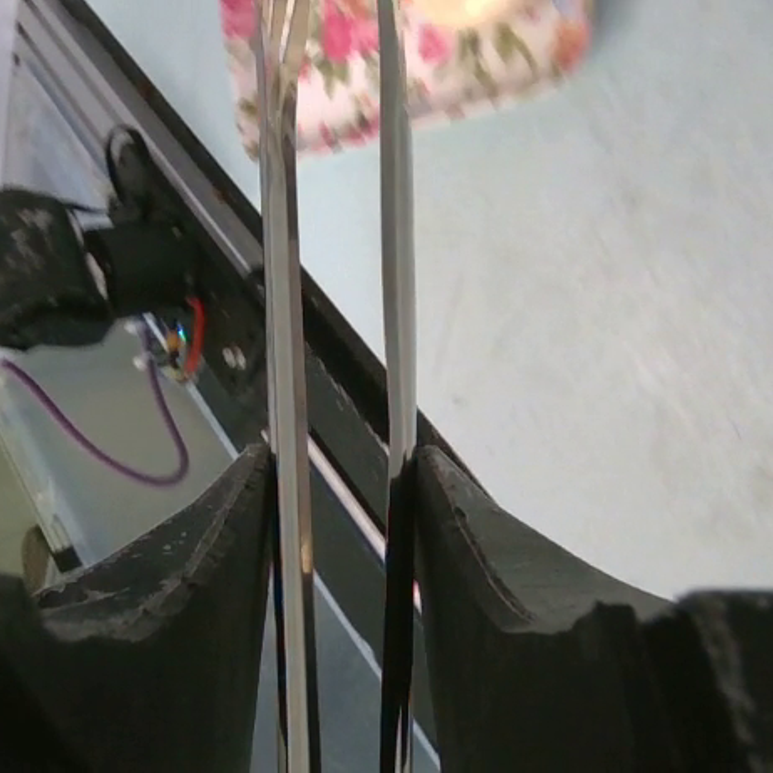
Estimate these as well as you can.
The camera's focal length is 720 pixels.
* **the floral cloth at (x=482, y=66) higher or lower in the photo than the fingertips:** higher
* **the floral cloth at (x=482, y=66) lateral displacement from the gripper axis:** right by 5.7cm
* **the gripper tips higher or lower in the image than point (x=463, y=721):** higher
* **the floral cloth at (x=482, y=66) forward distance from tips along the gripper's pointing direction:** 20.2cm
